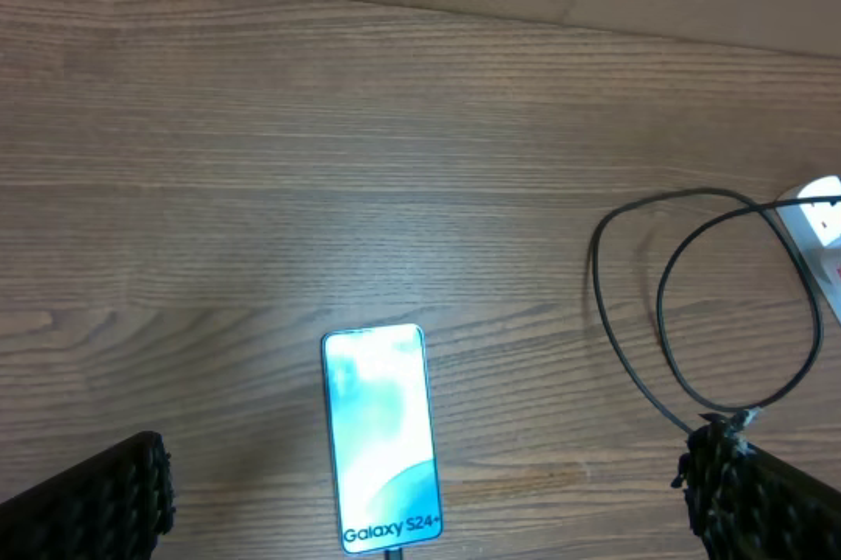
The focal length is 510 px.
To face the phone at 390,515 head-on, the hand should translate 17 millimetres left and 239 millimetres down.
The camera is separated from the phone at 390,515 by 363 millimetres.
